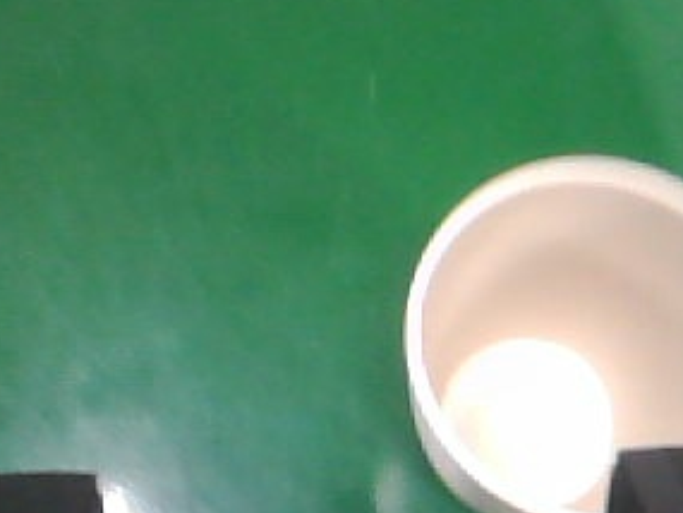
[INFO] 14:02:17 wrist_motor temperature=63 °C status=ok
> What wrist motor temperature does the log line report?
63 °C
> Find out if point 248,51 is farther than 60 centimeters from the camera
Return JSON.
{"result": false}
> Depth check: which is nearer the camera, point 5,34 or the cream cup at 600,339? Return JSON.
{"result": "cream cup at 600,339"}
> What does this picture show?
A pale, round, empty cup is seen from above on a shiny green surface, with dark gripper tips at the bottom corners.
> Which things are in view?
A cup, a green surface and two dark gripper tips
